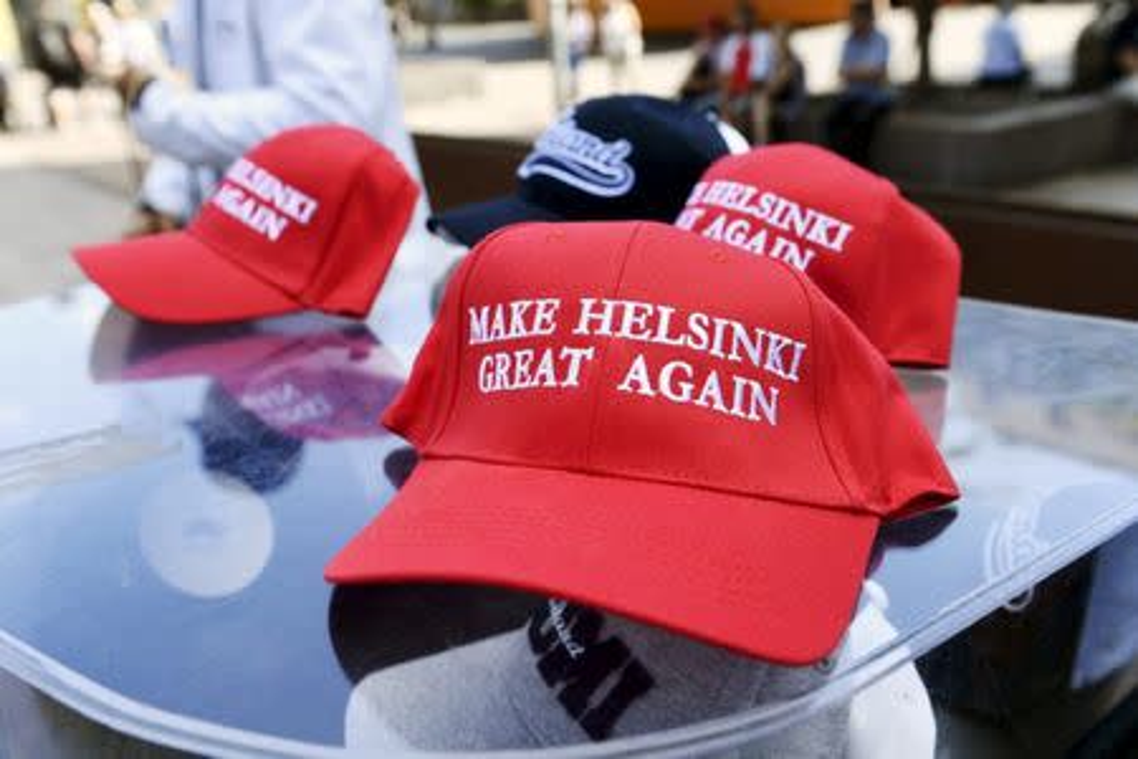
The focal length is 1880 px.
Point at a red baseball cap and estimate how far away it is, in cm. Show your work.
Location: (651, 441)
Opposite edges: (398, 401), (954, 487)
Size in pixels = √((954 − 398)² + (487 − 401)²) = 563 px
True size ≈ 21.1 cm
Depth = focal length × true size / size in pixels = 1880 × 21.1 / 563 = 70.5 cm
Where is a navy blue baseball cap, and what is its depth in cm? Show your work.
Location: (603, 168)
Opposite edges: (428, 226), (729, 127)
Size in pixels = √((729 − 428)² + (226 − 127)²) = 317 px
True size ≈ 16.2 cm
Depth = focal length × true size / size in pixels = 1880 × 16.2 / 317 = 96.1 cm
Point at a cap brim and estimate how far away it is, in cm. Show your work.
Location: (630, 552)
Opposite edges: (378, 517), (858, 583)
Size in pixels = √((858 − 378)² + (583 − 517)²) = 485 px
True size ≈ 16.9 cm
Depth = focal length × true size / size in pixels = 1880 × 16.9 / 485 = 65.5 cm
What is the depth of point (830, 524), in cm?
68.0
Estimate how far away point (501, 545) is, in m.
0.656
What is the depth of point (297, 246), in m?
1.053
